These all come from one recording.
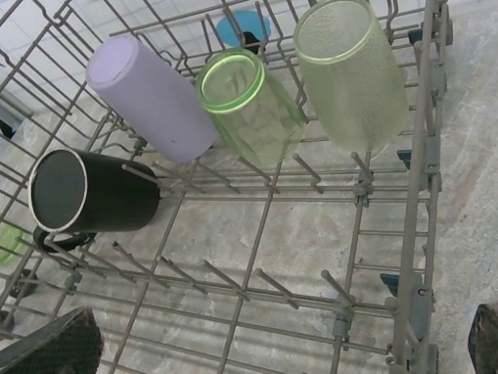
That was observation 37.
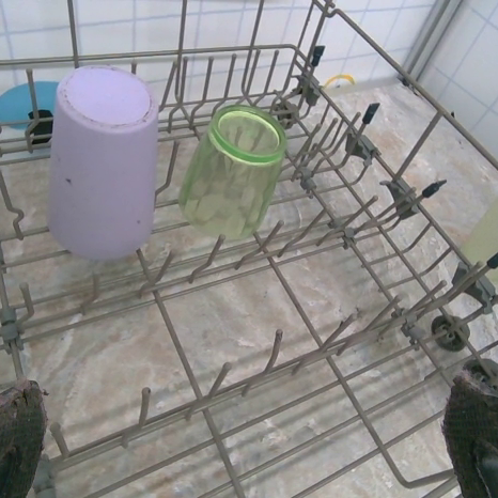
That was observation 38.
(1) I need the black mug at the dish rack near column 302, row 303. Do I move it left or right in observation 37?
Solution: right
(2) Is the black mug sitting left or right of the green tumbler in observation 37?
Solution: left
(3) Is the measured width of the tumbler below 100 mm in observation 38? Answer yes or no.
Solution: yes
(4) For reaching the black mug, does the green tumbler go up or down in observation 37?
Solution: down
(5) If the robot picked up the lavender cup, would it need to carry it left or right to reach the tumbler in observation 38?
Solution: right
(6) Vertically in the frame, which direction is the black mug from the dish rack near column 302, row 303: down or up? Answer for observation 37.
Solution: up
